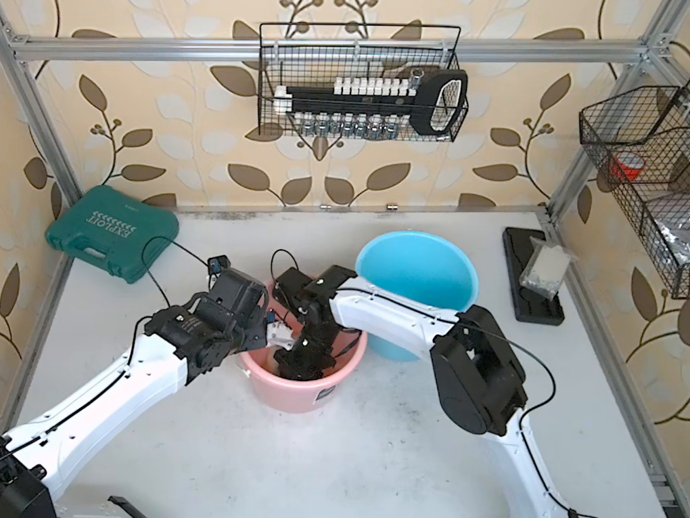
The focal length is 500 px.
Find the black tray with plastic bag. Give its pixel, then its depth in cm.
(538, 268), 104.0 cm
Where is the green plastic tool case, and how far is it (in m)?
(119, 228), 1.123 m
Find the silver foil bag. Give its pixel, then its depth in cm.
(688, 238), 73.4 cm
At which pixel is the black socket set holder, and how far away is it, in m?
(434, 101), 0.853 m
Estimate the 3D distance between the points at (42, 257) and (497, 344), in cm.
94.2
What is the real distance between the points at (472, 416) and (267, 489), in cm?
41.6
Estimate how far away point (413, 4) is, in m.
0.880
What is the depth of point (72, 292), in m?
1.104
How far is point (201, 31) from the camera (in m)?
0.925
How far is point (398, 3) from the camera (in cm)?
87.7
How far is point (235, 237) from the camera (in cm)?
120.8
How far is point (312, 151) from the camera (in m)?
1.137
